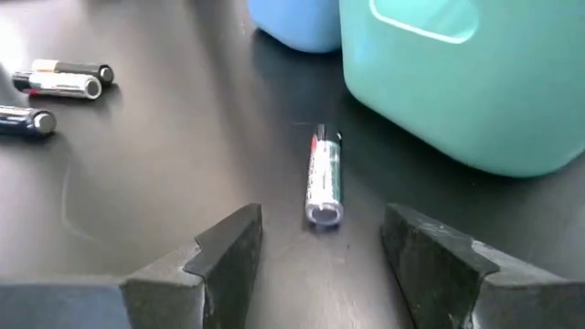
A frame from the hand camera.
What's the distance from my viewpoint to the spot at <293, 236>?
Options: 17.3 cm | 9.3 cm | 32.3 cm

9.3 cm

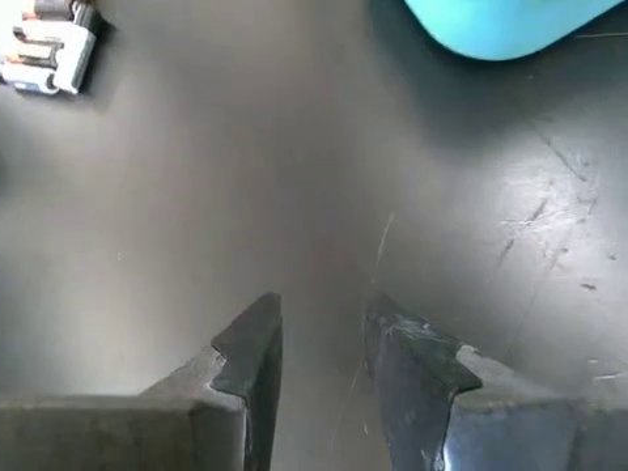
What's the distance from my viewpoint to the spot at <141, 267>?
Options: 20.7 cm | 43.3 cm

20.7 cm

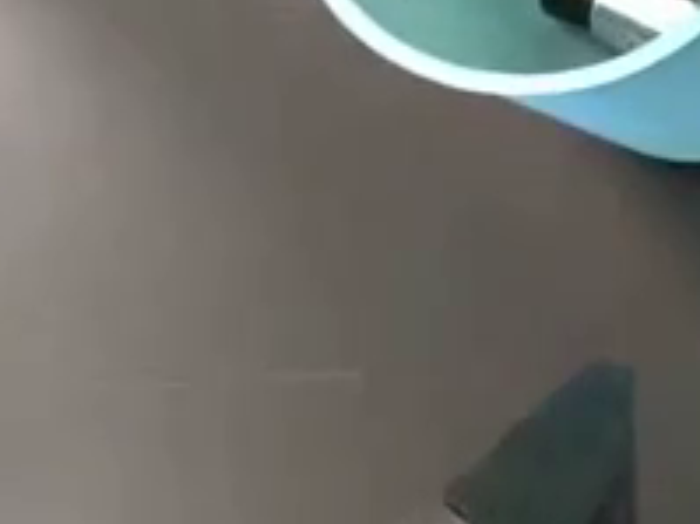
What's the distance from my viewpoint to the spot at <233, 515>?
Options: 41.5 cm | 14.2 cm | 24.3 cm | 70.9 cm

24.3 cm

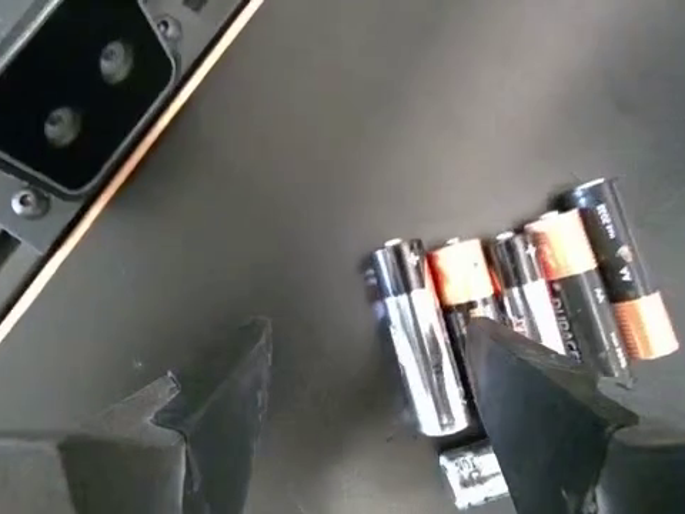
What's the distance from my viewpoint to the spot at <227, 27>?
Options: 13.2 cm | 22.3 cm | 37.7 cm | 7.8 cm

13.2 cm

